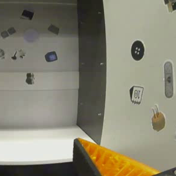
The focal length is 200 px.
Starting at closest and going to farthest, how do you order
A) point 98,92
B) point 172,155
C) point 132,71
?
point 172,155 < point 132,71 < point 98,92

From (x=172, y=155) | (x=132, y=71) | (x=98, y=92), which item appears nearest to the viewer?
(x=172, y=155)

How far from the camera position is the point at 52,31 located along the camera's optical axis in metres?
0.697

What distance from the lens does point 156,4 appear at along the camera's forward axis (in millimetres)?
294

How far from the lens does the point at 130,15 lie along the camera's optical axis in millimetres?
372

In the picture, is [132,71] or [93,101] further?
[93,101]

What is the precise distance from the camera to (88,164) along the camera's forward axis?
12.2cm

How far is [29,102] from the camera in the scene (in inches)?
27.24

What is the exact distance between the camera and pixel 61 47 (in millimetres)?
715

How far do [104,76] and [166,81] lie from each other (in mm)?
235

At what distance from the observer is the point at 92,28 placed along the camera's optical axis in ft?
1.940

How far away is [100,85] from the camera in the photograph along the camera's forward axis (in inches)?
21.88

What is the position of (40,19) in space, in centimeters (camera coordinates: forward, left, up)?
(67.6, 16.9, 28.9)

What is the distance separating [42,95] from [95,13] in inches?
14.84

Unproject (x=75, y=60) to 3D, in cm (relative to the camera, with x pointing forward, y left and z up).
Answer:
(73.6, 4.6, 11.6)

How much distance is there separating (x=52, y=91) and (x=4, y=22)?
1.133 feet

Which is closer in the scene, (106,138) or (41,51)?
(106,138)

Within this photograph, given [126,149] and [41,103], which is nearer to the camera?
[126,149]

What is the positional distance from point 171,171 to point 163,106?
0.763 ft

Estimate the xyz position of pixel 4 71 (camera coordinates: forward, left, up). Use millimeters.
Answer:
(647, 292, 65)

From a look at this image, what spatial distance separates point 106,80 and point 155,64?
0.667ft

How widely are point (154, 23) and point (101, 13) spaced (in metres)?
0.242

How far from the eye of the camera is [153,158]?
322mm
